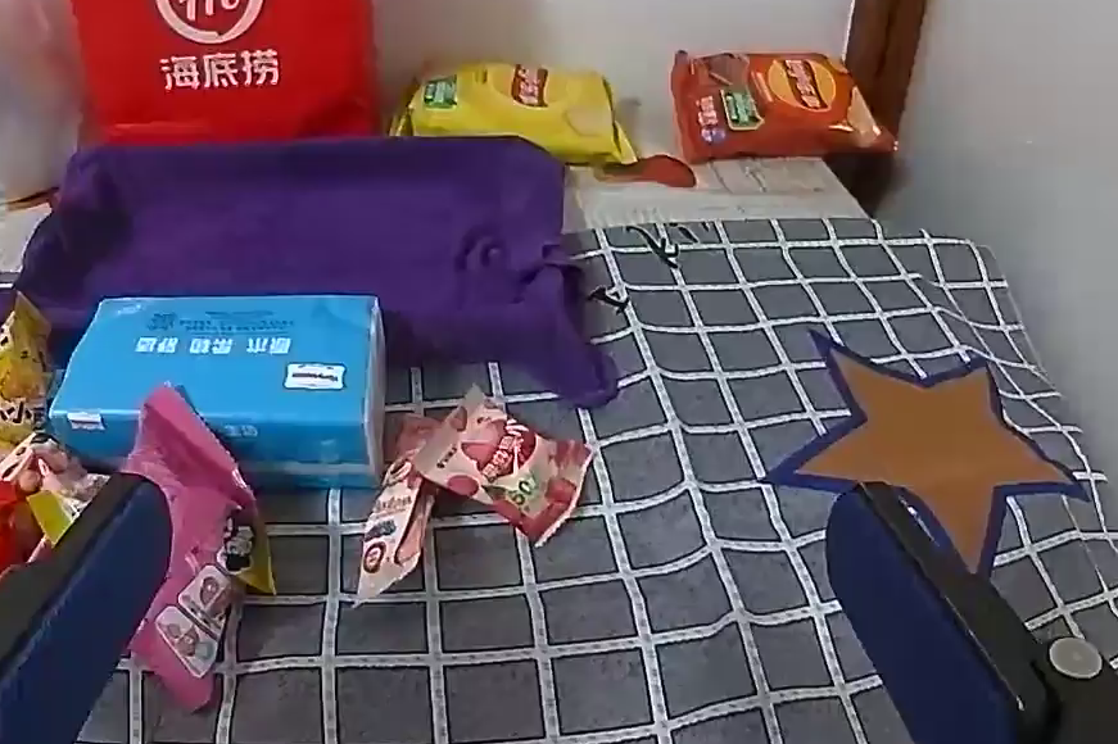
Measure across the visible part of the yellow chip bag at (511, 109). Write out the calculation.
True size ≈ 17.0 cm
Edges: (409, 99), (618, 121)
Size in pixels = √((618 − 409)² + (121 − 99)²) = 210 px
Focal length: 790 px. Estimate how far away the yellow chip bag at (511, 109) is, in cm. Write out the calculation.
Depth = focal length × true size ÷ size in pixels = 790 × 17.0 ÷ 210 = 64.0 cm
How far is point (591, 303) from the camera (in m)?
0.48
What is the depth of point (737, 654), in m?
0.28
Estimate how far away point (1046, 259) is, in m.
0.50
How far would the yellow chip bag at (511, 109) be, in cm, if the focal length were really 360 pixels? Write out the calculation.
Depth = focal length × true size ÷ size in pixels = 360 × 17.0 ÷ 210 = 29.1 cm
